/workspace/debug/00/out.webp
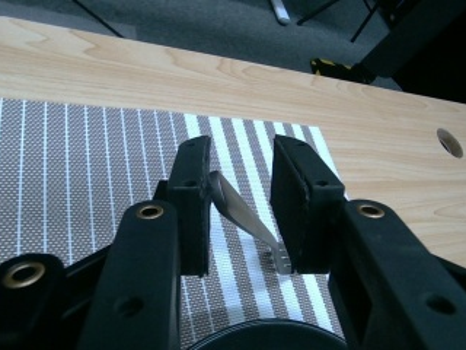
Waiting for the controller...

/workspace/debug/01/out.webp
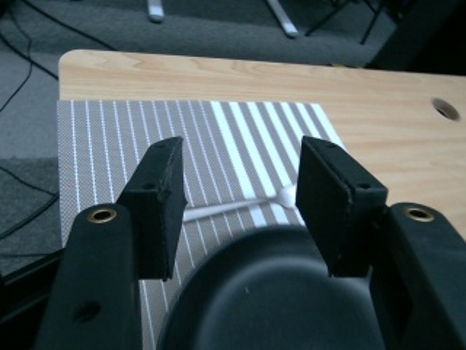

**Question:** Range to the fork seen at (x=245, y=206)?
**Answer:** ~28.7 centimetres.

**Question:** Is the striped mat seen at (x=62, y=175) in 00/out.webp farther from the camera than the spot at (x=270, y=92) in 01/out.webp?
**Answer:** No.

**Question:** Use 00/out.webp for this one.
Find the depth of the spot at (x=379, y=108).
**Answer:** ~41.5 centimetres.

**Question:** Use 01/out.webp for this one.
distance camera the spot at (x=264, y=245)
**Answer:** ~25.0 centimetres.

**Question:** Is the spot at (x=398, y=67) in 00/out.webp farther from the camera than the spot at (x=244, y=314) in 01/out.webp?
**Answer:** Yes.

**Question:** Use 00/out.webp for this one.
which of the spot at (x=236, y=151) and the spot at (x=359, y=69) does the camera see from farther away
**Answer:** The spot at (x=359, y=69).

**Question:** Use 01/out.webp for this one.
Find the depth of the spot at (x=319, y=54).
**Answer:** ~184.7 centimetres.

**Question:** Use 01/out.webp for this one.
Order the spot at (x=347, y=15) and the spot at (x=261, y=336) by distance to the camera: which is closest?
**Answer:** The spot at (x=261, y=336).

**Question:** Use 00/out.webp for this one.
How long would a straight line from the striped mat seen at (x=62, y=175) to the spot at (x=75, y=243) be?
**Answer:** ~4.5 centimetres.

